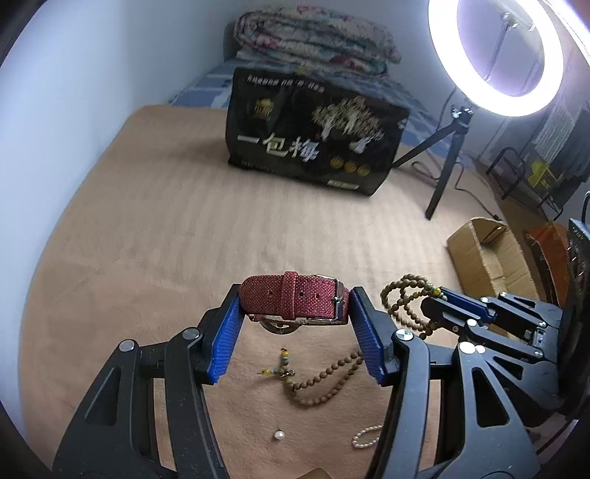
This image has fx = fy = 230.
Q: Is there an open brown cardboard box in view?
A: yes
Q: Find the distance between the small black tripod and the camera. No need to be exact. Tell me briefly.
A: Roughly 12 inches from the viewpoint.
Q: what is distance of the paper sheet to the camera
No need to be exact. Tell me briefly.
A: I'd need a view that shows the paper sheet, and this one doesn't.
